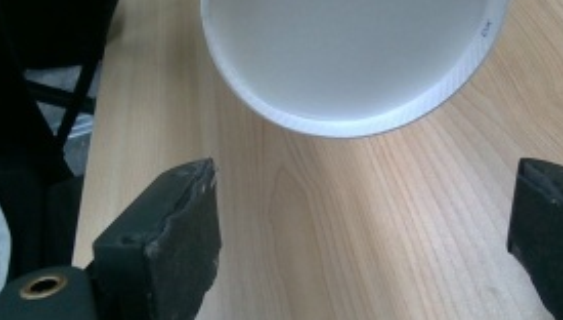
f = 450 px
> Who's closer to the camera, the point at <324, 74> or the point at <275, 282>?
The point at <324, 74>.
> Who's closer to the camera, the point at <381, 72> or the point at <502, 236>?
The point at <381, 72>.
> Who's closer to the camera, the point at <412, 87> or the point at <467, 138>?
The point at <412, 87>.
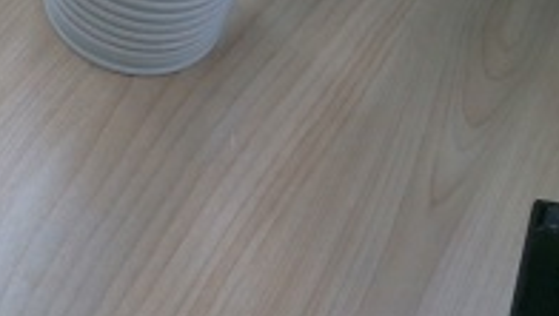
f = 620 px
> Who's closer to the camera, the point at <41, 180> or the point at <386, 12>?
The point at <41, 180>.
